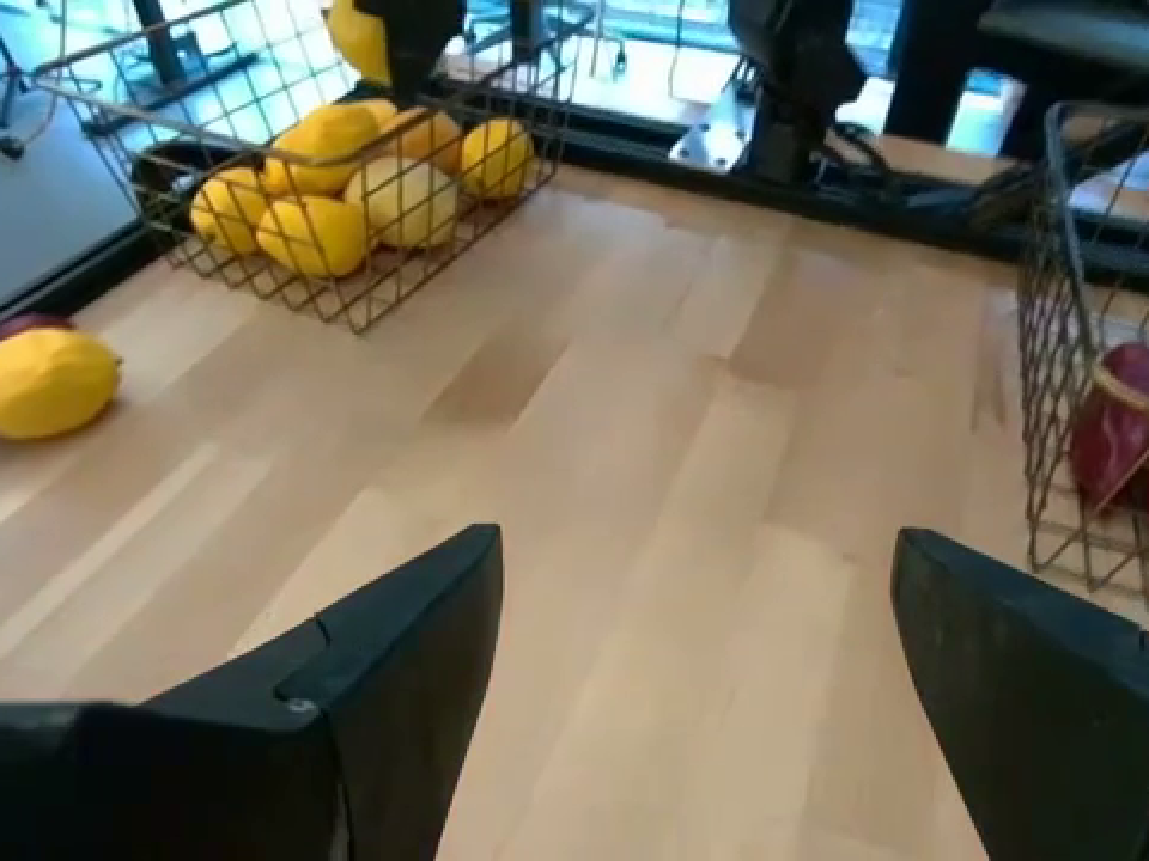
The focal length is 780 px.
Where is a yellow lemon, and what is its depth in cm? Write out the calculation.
Position in the image: (44, 379)
Edge pixels: (35, 328), (35, 438)
Size in the image = 438 - 328 = 110 px
Physical size ≈ 5.5 cm
Depth = focal length * physical size / size in the image = 780 * 5.5 / 110 = 39.0 cm
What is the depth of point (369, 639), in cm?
7.2
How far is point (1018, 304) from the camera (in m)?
0.52
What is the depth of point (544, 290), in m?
0.51
